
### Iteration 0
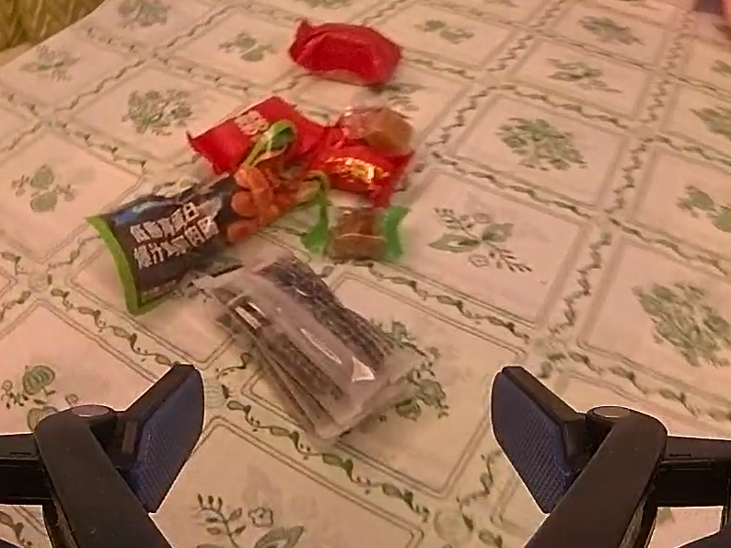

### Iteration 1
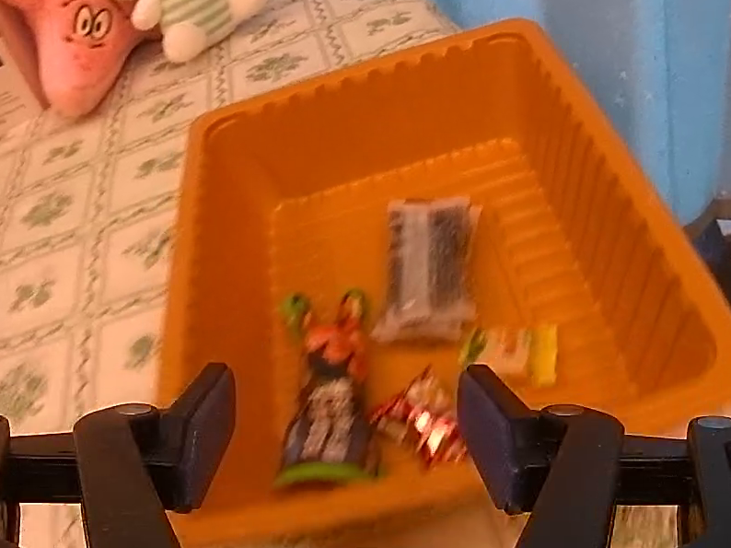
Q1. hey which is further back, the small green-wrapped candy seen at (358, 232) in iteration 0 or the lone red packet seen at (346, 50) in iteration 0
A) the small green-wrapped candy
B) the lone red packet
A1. B

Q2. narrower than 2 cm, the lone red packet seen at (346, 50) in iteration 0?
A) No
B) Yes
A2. A

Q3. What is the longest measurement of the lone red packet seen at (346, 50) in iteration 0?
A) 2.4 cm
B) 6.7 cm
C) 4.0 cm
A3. B

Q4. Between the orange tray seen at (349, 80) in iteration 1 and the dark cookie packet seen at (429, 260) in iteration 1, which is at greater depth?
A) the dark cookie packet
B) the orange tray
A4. B

